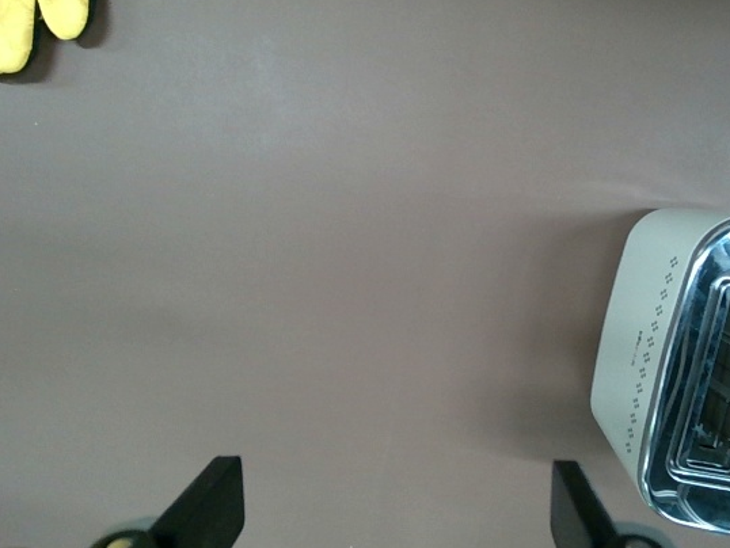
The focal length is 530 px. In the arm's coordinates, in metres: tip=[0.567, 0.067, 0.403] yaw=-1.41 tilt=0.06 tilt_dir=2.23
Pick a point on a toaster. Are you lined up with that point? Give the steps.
Toaster: pixel (726, 399)
Going straight down, the gripper lands at: (441, 282)
Error right in the image ≈ 0.234 m
Error up in the image ≈ -0.076 m
Image right, in the arm's axes = (cos(yaw), sin(yaw)) = (cos(-1.41), sin(-1.41)) = (0.160, -0.987)
Image up, in the arm's axes = (-sin(yaw), cos(yaw)) = (0.987, 0.160)
Move = error right × image right + error up × image up = 0.234 × (0.160, -0.987) + (-0.076) × (0.987, 0.160) = (-0.038, -0.243) m
Target = tip + move = (0.567, 0.067) + (-0.038, -0.243) = (0.529, -0.176) m
Length of the move = √((-0.038)² + (-0.243)²) = 0.246 m
Lined up (within 0.02 m)? 0.246 ≥ 0.02, so no
